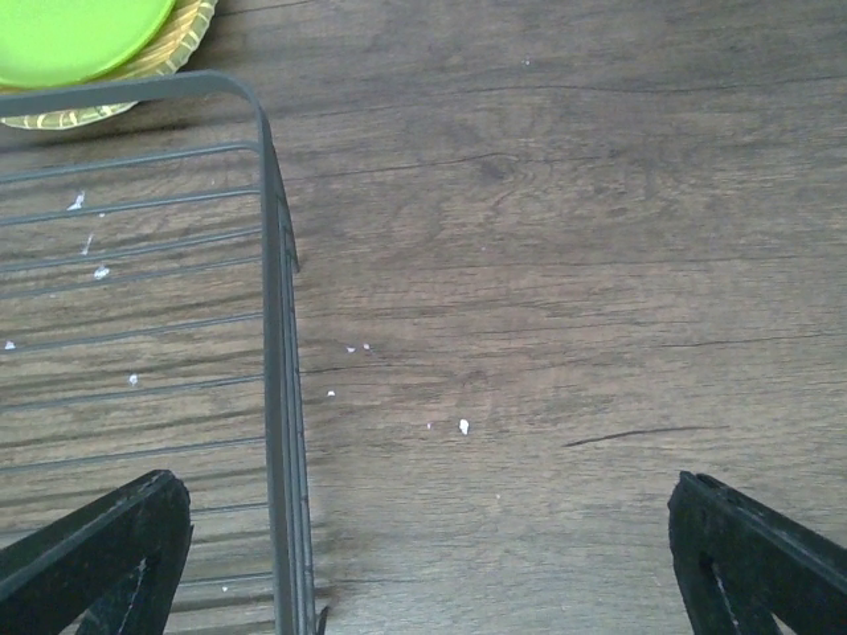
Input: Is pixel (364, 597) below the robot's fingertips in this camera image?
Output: Yes.
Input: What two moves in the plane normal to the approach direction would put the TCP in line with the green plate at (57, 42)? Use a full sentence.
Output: In the plane at right angles to the fingers, the tool must move to align with the green plate by 22.1 centimeters to the left and 9.1 centimeters up.
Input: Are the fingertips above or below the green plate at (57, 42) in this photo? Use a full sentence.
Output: In the photo, the fingertips are below the green plate at (57, 42).
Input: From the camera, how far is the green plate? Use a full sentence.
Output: Relative to the camera, the green plate sits at a depth of 30.4 centimeters.
